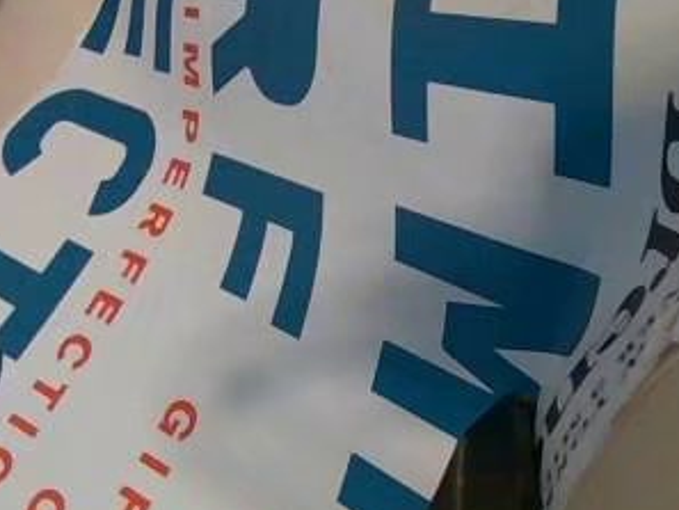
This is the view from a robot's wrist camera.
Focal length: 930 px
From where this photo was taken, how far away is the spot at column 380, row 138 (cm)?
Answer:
12.7
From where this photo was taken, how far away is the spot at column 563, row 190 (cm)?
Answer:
10.6
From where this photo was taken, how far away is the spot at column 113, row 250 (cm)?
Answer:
16.0
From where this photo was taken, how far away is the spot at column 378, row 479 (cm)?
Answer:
12.1
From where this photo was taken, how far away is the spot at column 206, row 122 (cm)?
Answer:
15.8
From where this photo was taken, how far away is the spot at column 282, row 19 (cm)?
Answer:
14.1
